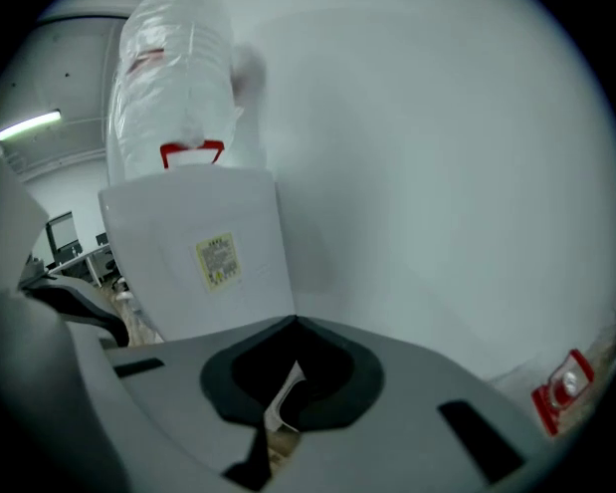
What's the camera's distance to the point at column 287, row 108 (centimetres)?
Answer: 21.5
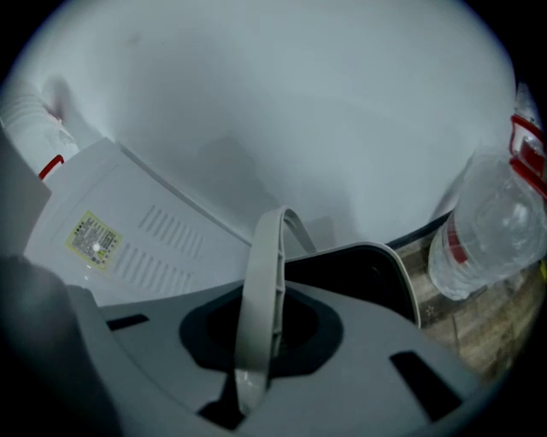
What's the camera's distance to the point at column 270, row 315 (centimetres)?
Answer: 6.7
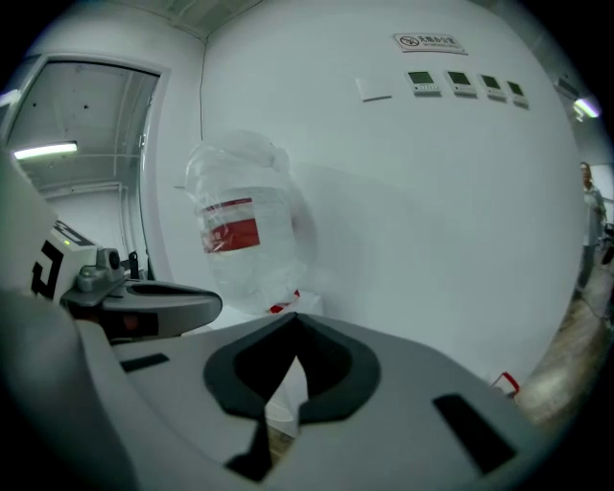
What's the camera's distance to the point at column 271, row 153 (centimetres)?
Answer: 25.1
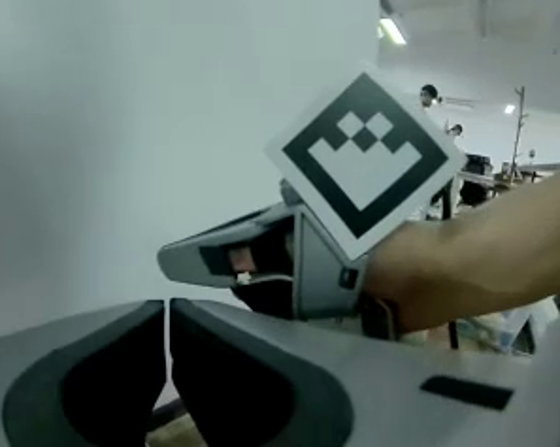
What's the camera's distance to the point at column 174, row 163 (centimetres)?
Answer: 40.2
